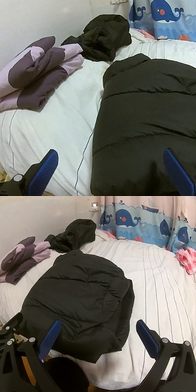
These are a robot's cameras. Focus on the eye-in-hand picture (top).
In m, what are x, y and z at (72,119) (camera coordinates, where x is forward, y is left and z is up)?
(0.330, 0.068, -0.054)

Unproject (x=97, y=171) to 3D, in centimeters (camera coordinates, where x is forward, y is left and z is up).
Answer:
(14.1, 0.2, -9.0)

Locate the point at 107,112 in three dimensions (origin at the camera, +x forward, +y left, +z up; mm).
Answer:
(220, -16, -24)

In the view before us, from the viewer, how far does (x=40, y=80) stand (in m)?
0.344

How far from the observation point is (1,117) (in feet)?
1.065

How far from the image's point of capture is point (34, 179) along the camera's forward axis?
0.063m

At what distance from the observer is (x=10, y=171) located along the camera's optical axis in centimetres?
28.6

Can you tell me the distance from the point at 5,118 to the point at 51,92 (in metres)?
0.169

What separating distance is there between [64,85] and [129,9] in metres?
1.020

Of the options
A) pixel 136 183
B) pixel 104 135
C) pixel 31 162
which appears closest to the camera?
pixel 136 183

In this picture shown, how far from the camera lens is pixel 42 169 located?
0.249 ft

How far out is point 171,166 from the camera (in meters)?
0.077

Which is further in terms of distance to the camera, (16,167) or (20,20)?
(20,20)

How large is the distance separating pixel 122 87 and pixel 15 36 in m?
0.750

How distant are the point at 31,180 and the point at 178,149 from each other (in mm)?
156

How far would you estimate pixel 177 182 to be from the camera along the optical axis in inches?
2.54

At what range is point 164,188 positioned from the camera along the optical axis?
105mm

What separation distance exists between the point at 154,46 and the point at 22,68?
85.5cm

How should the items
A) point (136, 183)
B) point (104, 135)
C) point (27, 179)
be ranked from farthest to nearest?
point (104, 135)
point (136, 183)
point (27, 179)

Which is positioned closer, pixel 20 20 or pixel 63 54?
pixel 63 54

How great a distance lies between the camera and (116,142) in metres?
0.162

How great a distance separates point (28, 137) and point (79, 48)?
0.362 meters

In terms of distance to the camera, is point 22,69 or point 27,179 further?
point 22,69
